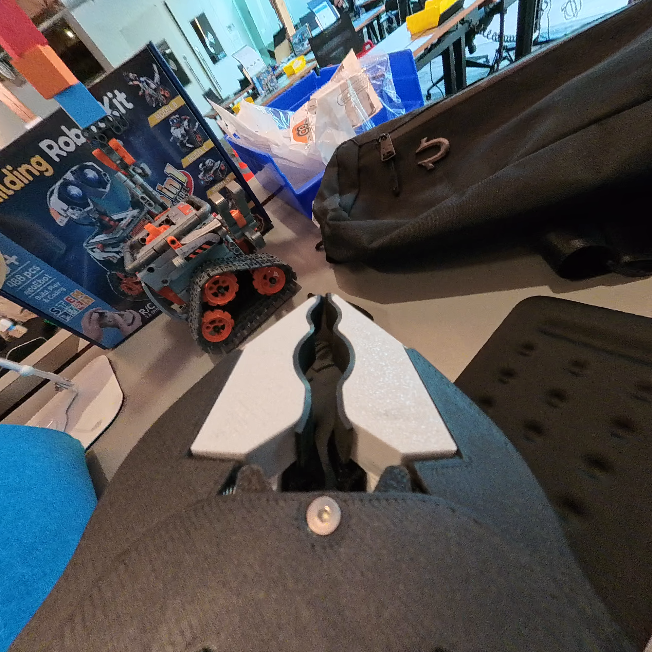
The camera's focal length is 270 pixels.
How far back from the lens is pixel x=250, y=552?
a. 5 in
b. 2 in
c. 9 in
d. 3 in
b.
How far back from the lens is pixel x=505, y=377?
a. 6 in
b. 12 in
a.
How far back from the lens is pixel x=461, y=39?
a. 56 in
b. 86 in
b.
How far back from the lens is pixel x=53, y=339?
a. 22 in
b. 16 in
a.
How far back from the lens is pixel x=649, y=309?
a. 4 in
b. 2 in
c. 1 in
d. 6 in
d.
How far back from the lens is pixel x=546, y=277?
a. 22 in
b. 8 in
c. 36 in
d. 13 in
b.
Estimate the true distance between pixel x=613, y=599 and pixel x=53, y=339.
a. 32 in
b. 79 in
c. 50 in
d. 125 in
a.
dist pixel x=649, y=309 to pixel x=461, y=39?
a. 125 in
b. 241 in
a.
